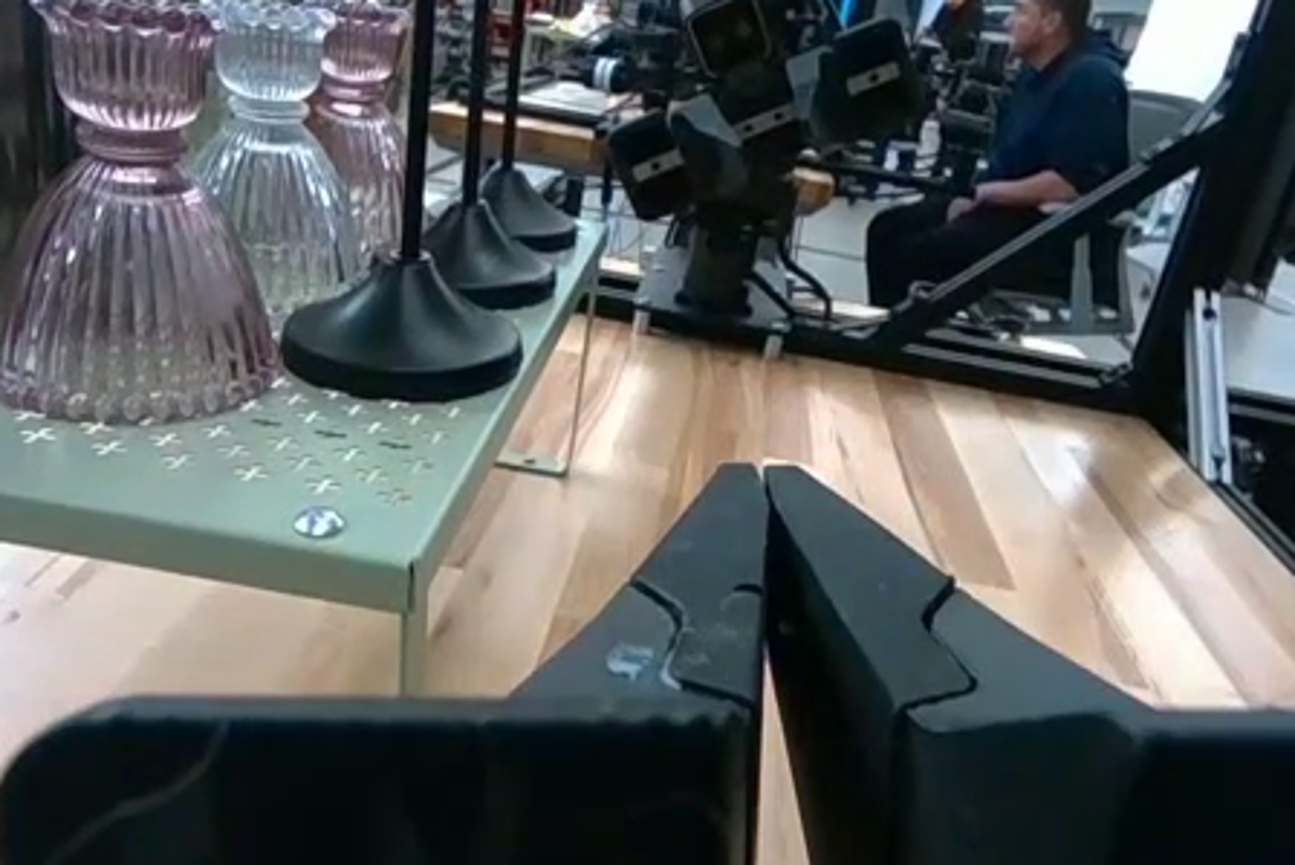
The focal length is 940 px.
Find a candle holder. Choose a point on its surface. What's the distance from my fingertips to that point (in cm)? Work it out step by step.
Where the fingertips would meet: pixel (763, 530), depth ≈ 11.0 cm
Candle holder: pixel (128, 342), depth ≈ 21.8 cm
Ahead = object depth - fingertip depth = 21.8 - 11.0 = 10.8 cm
Right of the fingertips ≈ -13.8 cm
Down from the fingertips ≈ -2.5 cm
Distance = √(ahead² + right² + down²) = √(10.8² + (-13.8)² + (-2.5)²) = 17.7 cm
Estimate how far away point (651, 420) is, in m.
0.607
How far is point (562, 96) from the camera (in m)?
2.051
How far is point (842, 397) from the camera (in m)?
0.705
